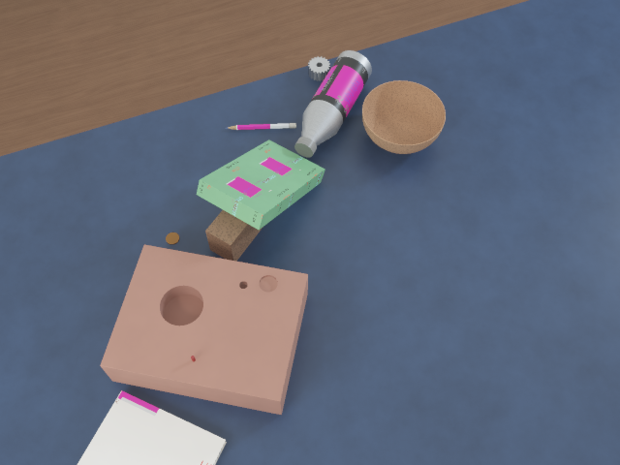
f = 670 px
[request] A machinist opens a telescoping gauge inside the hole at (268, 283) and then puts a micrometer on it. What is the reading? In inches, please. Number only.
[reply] 1
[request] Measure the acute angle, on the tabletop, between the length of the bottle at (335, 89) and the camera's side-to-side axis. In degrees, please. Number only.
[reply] 64
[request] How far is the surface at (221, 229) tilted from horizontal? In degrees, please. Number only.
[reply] 0
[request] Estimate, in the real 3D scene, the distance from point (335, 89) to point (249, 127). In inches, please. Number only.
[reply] 6
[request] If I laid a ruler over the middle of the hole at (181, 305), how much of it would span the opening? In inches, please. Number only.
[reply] 2
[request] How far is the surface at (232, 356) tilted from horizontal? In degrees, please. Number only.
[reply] 0
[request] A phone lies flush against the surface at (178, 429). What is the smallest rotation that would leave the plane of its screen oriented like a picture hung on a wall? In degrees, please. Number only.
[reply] 90
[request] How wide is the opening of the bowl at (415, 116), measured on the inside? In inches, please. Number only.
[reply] 5
